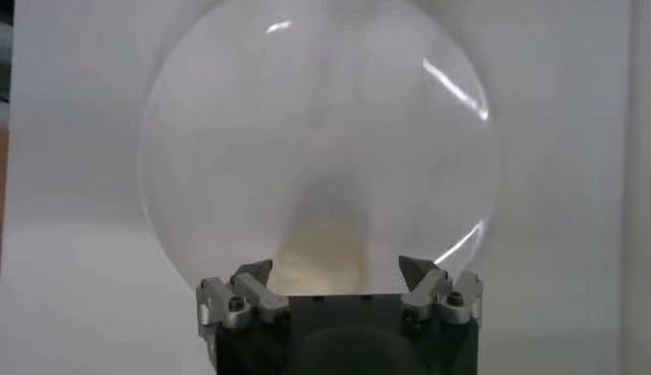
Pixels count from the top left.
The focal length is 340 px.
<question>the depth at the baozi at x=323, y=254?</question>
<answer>That's 293 mm.</answer>
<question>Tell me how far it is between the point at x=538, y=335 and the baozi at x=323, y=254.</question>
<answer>It's about 211 mm.</answer>
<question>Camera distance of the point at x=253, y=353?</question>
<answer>Looks like 130 mm.</answer>
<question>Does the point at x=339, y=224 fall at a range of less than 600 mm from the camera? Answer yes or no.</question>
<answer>yes</answer>
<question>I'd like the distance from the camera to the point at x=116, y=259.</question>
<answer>Approximately 283 mm.</answer>
